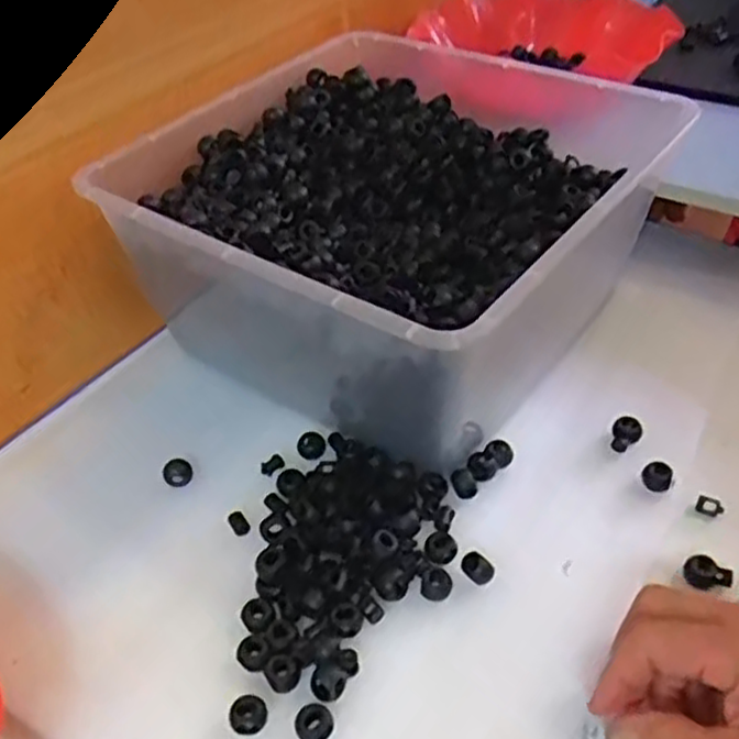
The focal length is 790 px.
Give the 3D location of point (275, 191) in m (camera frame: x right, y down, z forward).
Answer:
(-0.064, -0.121, 0.534)

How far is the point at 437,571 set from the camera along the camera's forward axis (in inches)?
16.48

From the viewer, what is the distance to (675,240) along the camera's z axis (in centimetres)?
63.8

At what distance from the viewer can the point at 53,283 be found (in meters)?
0.53

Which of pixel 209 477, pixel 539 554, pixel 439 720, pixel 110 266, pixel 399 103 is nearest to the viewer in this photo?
pixel 439 720

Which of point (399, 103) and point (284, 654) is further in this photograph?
point (399, 103)

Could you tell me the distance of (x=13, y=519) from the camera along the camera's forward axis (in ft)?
1.57

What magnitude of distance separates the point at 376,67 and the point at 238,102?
0.500 ft

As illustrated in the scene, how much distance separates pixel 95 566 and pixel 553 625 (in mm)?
253

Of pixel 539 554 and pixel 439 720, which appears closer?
pixel 439 720

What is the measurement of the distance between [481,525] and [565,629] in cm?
7.2

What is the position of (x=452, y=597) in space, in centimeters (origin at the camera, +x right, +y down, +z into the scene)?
(4.4, 12.0, 41.2)

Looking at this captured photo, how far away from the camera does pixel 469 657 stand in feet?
1.29

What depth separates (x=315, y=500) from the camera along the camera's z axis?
45.2 centimetres

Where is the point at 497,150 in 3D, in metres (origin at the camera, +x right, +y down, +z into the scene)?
(0.095, -0.163, 0.583)

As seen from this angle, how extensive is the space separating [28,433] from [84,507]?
0.11 m

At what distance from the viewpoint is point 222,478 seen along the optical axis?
486 mm

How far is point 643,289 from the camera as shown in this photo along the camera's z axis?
582mm

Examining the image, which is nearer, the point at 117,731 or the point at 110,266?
the point at 117,731

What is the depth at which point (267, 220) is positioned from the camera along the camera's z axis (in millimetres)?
517

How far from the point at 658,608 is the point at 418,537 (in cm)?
13.6

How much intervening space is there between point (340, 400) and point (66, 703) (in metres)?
0.22

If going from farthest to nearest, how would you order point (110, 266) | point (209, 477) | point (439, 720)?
point (110, 266)
point (209, 477)
point (439, 720)
